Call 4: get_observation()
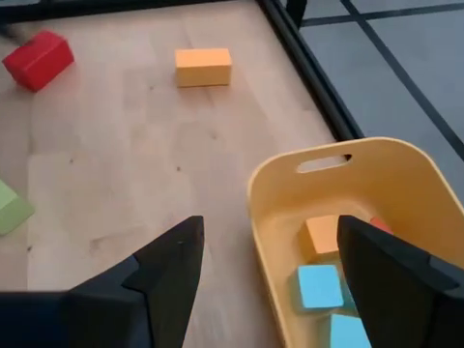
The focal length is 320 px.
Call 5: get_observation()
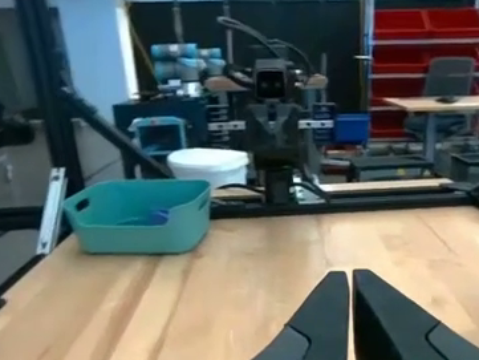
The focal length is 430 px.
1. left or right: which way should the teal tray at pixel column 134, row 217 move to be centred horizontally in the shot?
right
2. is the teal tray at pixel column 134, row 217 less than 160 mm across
no
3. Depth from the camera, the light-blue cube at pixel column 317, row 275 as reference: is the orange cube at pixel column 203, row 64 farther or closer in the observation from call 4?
farther
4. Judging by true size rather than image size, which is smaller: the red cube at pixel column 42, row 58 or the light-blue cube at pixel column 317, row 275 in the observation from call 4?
light-blue cube
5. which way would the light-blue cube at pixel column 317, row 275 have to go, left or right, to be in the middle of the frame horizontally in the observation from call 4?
left
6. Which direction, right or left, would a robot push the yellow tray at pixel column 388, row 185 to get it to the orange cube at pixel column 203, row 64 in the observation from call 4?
left
